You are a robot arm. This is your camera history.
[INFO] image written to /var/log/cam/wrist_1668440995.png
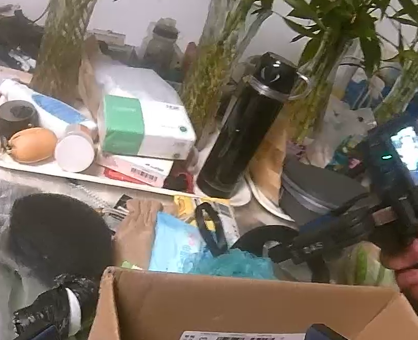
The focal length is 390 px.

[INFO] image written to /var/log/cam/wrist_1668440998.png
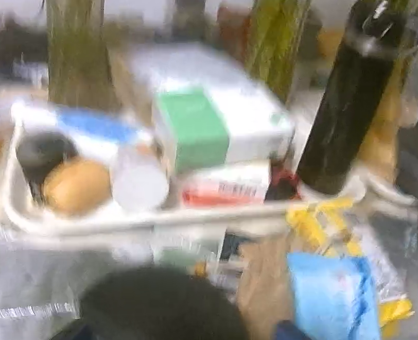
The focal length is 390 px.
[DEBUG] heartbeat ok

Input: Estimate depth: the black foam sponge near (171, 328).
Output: 23.7 cm
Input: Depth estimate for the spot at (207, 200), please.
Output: 40.0 cm
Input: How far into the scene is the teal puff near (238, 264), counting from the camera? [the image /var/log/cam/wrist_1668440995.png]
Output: 34.5 cm
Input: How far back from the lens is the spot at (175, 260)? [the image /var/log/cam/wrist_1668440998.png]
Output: 34.0 cm
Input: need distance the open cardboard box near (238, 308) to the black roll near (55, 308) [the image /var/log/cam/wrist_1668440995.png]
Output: 16.3 cm
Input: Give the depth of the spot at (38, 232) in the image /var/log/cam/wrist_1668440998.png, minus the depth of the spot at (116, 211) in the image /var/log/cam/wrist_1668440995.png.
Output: -10.4 cm
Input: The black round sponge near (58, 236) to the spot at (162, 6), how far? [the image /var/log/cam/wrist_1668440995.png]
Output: 90.4 cm
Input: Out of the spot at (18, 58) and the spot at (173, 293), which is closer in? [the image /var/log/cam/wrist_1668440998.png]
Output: the spot at (173, 293)
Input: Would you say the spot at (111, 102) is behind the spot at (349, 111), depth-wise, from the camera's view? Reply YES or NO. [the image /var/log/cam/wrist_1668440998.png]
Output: YES
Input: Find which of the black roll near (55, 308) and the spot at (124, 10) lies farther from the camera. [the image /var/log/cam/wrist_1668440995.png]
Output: the spot at (124, 10)
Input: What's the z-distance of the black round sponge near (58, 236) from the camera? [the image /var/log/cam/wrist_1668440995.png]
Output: 35.8 cm
